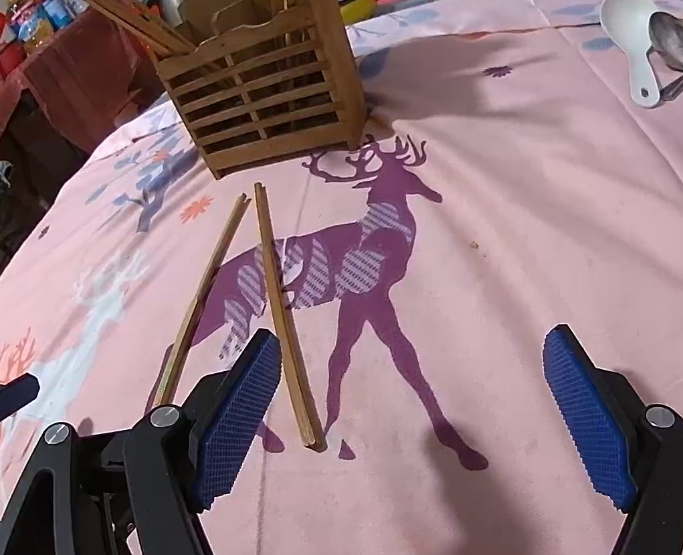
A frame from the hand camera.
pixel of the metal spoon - (673,42)
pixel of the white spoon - (630,32)
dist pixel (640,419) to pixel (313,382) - 6 in.
